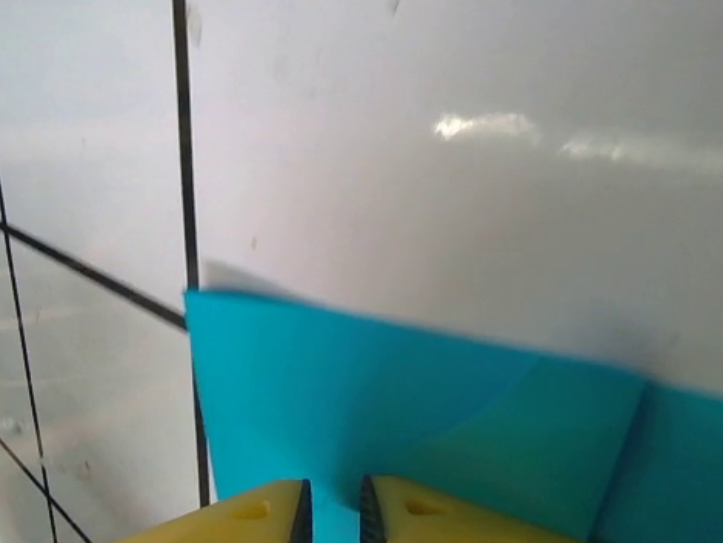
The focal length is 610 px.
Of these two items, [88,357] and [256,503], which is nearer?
[256,503]

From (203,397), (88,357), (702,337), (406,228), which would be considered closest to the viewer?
(702,337)

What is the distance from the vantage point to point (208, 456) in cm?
12.7

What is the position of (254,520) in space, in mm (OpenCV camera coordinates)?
(-13, 31, 73)

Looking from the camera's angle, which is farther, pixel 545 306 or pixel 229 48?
pixel 229 48

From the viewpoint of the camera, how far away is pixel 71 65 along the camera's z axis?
0.129 meters

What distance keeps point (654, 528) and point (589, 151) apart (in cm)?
4.0

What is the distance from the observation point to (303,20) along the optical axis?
83 mm

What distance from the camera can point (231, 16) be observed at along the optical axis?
9.2 centimetres

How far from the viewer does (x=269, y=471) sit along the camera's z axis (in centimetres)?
10.6

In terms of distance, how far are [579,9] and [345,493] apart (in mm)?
73

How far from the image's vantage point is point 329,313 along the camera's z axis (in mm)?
91

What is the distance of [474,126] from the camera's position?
70mm

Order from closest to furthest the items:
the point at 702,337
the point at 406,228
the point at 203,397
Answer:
1. the point at 702,337
2. the point at 406,228
3. the point at 203,397

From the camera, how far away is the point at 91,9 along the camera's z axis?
0.118 m

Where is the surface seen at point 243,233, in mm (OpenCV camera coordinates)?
(-20, -6, 101)

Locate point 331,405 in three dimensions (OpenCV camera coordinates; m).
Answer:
(-0.005, 0.020, 0.093)

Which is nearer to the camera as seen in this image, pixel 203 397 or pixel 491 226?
pixel 491 226

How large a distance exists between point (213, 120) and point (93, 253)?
0.199 feet

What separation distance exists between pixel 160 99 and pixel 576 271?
0.080 m

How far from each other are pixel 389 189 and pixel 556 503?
0.043 meters

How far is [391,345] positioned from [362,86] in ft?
0.113

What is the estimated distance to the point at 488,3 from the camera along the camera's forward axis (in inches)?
2.58
